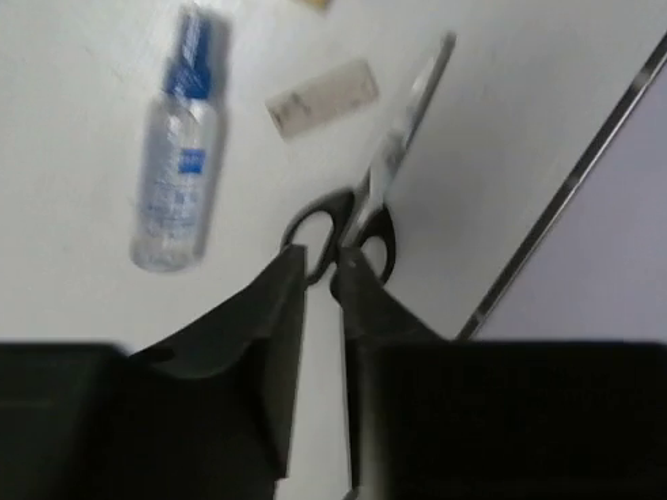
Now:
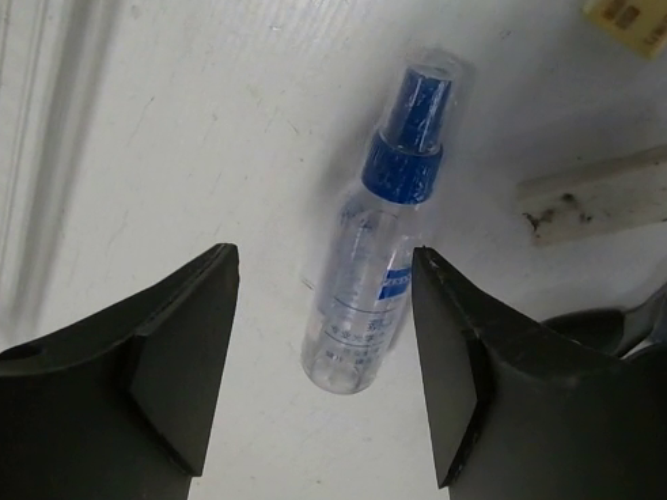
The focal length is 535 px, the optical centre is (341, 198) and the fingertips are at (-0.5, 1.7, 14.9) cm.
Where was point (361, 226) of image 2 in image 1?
[162, 119]
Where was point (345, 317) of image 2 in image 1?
[155, 193]
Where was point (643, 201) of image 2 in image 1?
[337, 94]
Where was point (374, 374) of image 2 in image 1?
[190, 253]
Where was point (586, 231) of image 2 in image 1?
[311, 120]
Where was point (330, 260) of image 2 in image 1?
[144, 163]
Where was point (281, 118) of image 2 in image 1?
[107, 68]
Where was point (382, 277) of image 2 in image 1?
[179, 155]
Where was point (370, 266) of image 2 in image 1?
[170, 148]
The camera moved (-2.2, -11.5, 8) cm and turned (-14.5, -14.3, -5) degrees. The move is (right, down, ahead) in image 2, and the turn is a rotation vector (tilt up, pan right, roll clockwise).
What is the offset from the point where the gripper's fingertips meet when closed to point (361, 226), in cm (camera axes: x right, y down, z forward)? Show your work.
Same point in image 1: (162, 119)
Lens distortion: small
Without the rotation = (162, 119) rotated by (14.5, 14.3, 5) degrees = (308, -31)
Parallax in y = -31 - 226 = -257 px
Pixels from centre = -31 - 198 = -229 px
Depth = (focal length * move down - pixels from centre * move ahead) / parallax = (535 * (-11.5) - (-229) * 8) / (-257) = (-6152.5 - (-1832)) / (-257) = -4320.5 / (-257) = 16.8 cm
Right of the camera = (x - centre x) * depth / focal length = (361 - 341) * 16.8 / 535 = 0.6 cm
Down from the camera = (y - centre y) * depth / focal length = (226 - 198) * 16.8 / 535 = 0.9 cm
Offset = (right, down, depth) - fingertips = (0.6, 0.9, 16.8) - (-0.5, 1.7, 14.9) = (1.1, -0.8, 1.9) cm
Between the fingers? no
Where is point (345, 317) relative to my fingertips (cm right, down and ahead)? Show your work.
Same point in image 1: (155, 193)
Lens distortion: small
Without the rotation = (155, 193) rotated by (14.5, 14.3, 5) degrees = (299, 47)
Parallax in y = 47 - 317 = -270 px
Pixels from centre = 47 - 198 = -151 px
Depth = (focal length * move down - pixels from centre * move ahead) / parallax = (535 * (-11.5) - (-151) * 8) / (-270) = (-6152.5 - (-1208)) / (-270) = -4944.5 / (-270) = 18.3 cm
Right of the camera = (x - centre x) * depth / focal length = (345 - 341) * 18.3 / 535 = 0.1 cm
Down from the camera = (y - centre y) * depth / focal length = (317 - 198) * 18.3 / 535 = 4.1 cm
Offset = (right, down, depth) - fingertips = (0.1, 4.1, 18.3) - (-0.5, 1.7, 14.9) = (0.6, 2.4, 3.4) cm
Between the fingers? no
